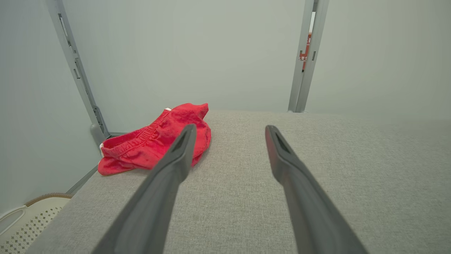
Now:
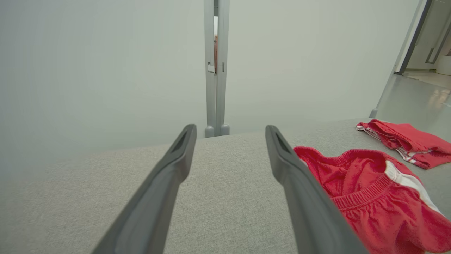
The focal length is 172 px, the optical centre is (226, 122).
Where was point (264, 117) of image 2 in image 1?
[347, 111]
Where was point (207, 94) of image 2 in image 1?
[293, 81]
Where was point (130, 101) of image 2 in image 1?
[229, 81]
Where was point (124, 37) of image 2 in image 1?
[235, 29]
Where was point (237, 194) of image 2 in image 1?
[330, 146]
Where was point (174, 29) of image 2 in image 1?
[275, 22]
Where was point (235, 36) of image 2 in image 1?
[331, 27]
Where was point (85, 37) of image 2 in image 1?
[207, 29]
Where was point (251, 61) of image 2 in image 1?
[343, 52]
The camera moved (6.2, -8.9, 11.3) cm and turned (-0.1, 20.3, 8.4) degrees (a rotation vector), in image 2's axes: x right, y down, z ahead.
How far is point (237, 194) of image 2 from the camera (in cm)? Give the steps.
Same point in image 1: (330, 146)
Lens distortion: small
With the camera's turn undone = (330, 146) rotated by (0.1, -20.3, -8.4) degrees = (261, 133)
Disparity in y = 133 - 194 = -61 px
Pixels from centre = 133 - 122 = 11 px
Depth = (focal length · move down - pixels from centre · move ahead) / disparity = (172 · (-8.9) - 11 · 11.3) / (-61) = (-1530.8 - 124.3) / (-61) = -1655.1 / (-61) = 27.1 cm
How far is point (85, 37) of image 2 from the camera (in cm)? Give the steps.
Same point in image 1: (207, 29)
Lens distortion: too large to triangulate
Depth by eye ≈ 47.9 cm
